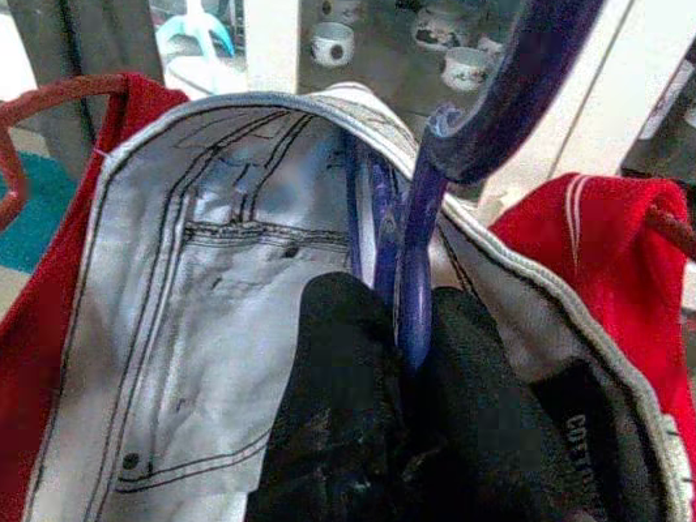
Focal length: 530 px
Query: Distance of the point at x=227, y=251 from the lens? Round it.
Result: Approximately 15 cm
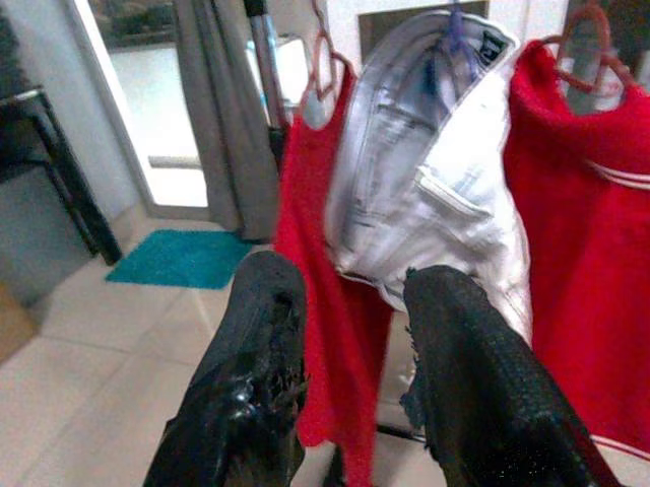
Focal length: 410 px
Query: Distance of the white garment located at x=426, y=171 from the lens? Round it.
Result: Approximately 28 cm
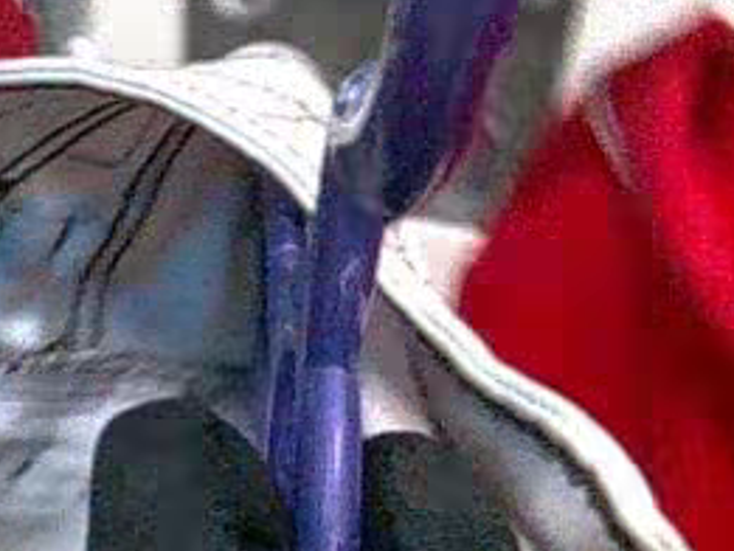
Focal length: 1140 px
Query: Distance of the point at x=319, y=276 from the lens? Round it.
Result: Approximately 8 cm
